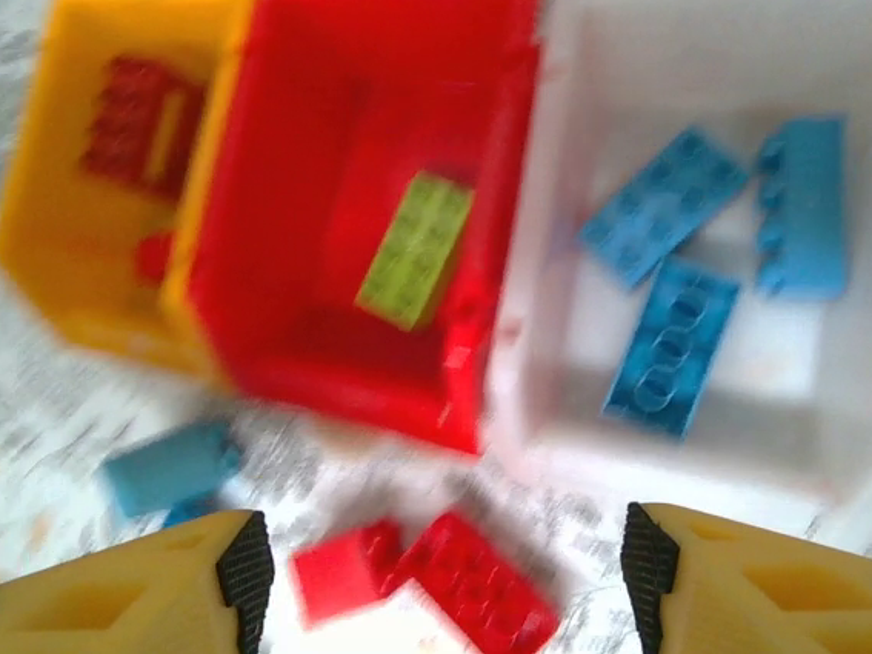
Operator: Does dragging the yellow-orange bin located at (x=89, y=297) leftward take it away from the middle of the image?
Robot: Yes.
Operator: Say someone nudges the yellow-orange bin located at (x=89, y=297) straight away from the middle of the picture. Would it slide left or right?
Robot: Left.
